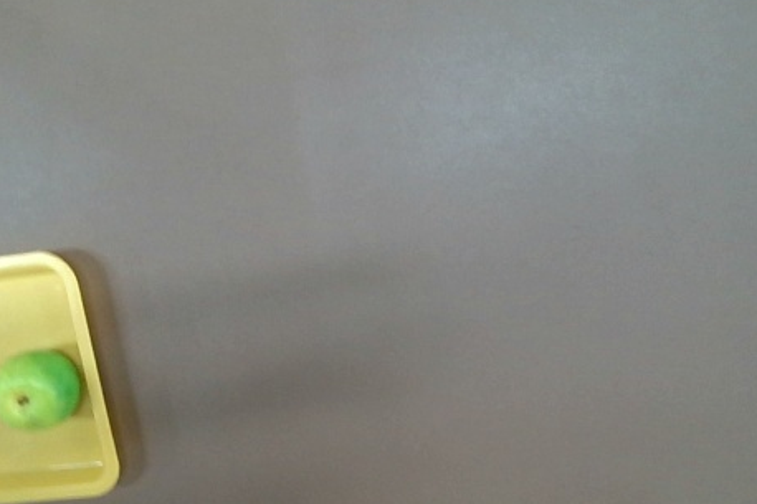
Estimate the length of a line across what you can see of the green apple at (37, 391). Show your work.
True size ≈ 7.8 cm
Opposite edges: (37, 351), (37, 428)
Size in the image = 428 − 351 = 77 px
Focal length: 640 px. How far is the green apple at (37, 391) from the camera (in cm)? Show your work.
Distance = focal length × true size ÷ size in the image = 640 × 7.8 ÷ 77 = 64.8 cm
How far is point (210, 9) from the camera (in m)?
0.590
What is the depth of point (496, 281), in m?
0.627
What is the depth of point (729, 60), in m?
0.563
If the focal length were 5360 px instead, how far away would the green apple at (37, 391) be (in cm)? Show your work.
Distance = focal length × true size ÷ size in the image = 5360 × 7.8 ÷ 77 = 543.0 cm
